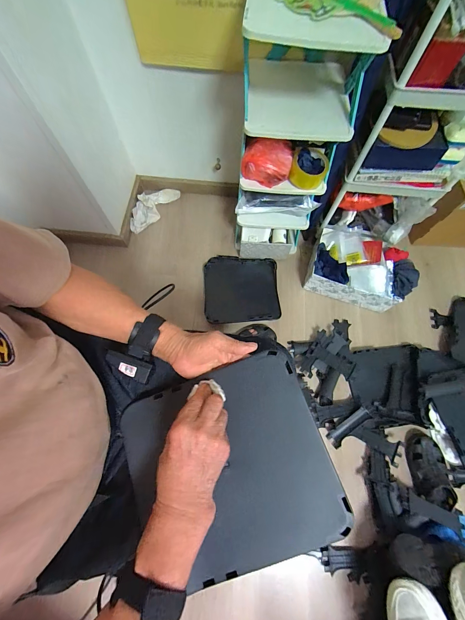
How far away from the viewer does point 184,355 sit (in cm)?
36.0

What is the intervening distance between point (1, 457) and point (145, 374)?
7.22 inches

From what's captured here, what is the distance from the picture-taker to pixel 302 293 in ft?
3.088

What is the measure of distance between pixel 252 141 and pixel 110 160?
617 millimetres

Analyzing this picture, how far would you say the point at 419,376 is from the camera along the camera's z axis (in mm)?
824

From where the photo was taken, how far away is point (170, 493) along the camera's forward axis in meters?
0.277

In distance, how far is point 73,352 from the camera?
335 mm

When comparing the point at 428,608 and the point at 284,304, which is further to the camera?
the point at 284,304

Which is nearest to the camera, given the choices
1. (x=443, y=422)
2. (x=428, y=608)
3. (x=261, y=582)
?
(x=428, y=608)

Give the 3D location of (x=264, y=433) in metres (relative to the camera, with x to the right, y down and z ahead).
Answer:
(0.043, 0.169, 0.357)

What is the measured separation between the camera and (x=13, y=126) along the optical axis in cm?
57.8

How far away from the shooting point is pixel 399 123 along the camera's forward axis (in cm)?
59.9

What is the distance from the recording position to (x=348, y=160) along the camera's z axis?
0.741m

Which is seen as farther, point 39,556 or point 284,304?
point 284,304

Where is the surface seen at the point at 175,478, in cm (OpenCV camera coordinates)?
(-6.2, 18.1, 28.0)

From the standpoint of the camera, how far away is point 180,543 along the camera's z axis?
0.845 ft

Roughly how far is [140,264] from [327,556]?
1.044m

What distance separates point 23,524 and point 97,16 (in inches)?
38.08

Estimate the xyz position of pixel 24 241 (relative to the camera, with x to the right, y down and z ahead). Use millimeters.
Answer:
(-218, -71, 270)

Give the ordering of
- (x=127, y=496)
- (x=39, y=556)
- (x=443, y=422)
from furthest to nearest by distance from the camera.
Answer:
1. (x=443, y=422)
2. (x=127, y=496)
3. (x=39, y=556)

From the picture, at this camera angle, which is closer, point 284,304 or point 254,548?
point 254,548

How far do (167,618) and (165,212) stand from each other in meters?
1.086

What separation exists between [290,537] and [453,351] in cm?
85.7
